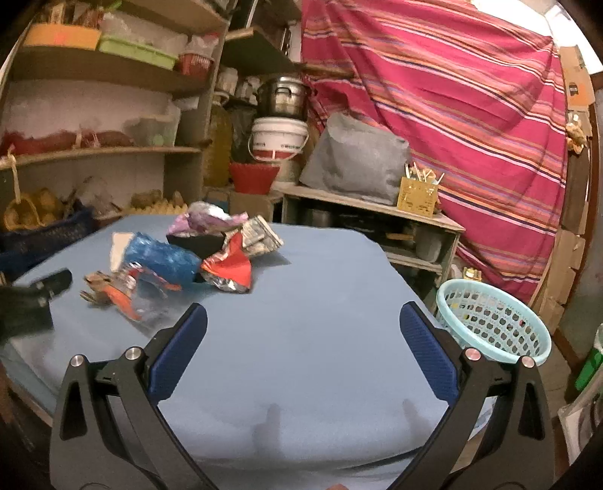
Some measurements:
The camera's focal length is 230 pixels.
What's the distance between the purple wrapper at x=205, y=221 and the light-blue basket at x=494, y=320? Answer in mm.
588 millimeters
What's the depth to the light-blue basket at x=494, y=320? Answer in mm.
350 millimeters
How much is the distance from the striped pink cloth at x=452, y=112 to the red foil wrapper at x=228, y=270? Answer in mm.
1343 millimeters
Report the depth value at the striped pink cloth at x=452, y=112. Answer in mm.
936 millimeters
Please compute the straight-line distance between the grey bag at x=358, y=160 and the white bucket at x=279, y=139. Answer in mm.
421 millimeters
